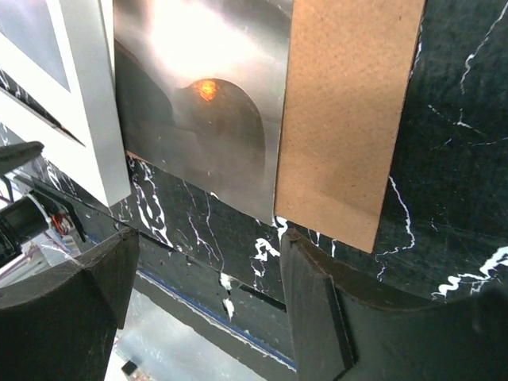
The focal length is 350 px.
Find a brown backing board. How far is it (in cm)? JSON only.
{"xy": [352, 36], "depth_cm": 12.4}
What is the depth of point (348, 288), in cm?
7.9
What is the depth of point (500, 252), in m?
0.13
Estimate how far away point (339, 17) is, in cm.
12.3
